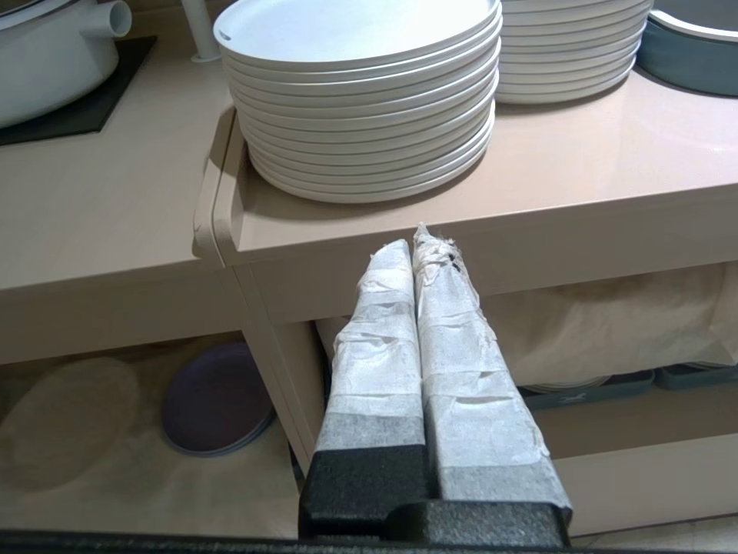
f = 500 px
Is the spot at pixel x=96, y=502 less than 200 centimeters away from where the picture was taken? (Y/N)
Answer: Y
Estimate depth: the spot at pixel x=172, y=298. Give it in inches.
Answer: 16.6 inches
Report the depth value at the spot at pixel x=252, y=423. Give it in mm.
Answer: 713 millimeters
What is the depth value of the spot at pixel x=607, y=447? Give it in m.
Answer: 0.730 meters
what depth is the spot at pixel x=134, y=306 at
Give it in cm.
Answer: 42.2 centimeters
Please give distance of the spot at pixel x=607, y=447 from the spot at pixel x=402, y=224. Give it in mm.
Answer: 556 millimeters
